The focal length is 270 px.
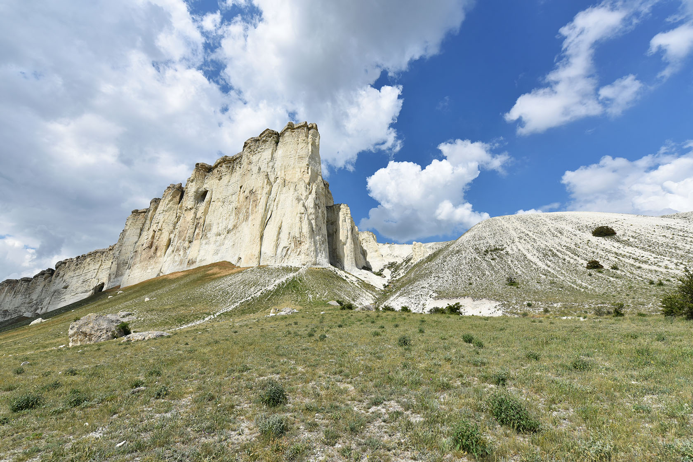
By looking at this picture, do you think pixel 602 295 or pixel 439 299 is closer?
pixel 602 295

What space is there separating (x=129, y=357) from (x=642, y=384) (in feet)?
76.8

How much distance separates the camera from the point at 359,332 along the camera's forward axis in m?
19.8

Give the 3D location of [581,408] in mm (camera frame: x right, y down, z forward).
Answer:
(6059, 4583, 6902)

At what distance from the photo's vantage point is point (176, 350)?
16.9m

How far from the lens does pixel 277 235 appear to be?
6347 cm

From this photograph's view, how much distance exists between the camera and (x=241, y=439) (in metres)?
6.60

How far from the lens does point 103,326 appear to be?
24609 mm

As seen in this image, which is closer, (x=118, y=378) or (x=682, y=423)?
(x=682, y=423)

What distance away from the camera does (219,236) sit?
245 feet

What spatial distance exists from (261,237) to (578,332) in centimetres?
6021

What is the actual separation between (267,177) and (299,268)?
28.3 meters

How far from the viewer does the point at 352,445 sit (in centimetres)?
611

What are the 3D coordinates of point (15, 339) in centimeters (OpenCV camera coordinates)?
(-4511, 1484, 3641)

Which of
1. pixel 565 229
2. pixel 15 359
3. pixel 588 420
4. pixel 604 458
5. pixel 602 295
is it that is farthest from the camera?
pixel 565 229

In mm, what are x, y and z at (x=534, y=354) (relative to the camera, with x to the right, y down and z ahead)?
(8210, 5378, 11648)

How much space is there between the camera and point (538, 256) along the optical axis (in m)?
47.0

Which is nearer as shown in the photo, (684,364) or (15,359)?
(684,364)

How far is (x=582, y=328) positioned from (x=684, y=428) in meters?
15.2

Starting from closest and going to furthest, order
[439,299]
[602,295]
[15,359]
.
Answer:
[15,359], [602,295], [439,299]

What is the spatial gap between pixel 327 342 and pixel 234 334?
9.13m

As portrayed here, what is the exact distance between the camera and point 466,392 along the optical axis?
8.48m

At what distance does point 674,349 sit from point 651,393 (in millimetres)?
6145
